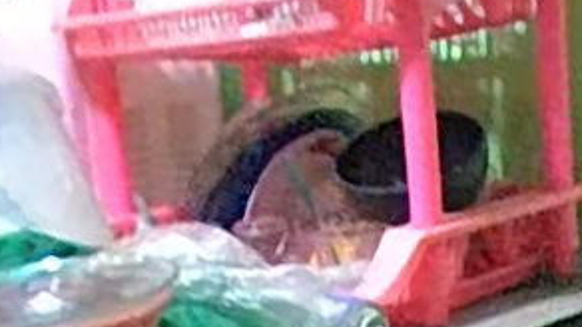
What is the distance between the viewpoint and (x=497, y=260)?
1.057 meters

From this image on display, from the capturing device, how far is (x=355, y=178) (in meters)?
1.102

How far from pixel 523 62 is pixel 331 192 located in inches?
11.92

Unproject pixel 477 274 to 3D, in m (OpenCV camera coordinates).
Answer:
(0.167, 0.099, 1.036)

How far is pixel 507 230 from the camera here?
1061 millimetres

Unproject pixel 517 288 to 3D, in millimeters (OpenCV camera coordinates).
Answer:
(212, 117, 1080)

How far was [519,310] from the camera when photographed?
3.427 feet

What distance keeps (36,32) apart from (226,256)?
500 mm

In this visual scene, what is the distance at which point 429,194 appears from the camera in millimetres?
990

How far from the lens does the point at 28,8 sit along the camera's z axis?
50.84 inches

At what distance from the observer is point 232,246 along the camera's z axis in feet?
2.958

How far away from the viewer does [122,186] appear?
4.191ft

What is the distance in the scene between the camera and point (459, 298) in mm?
1024

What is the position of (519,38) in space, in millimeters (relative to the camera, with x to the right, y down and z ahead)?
(243, -133, 1236)
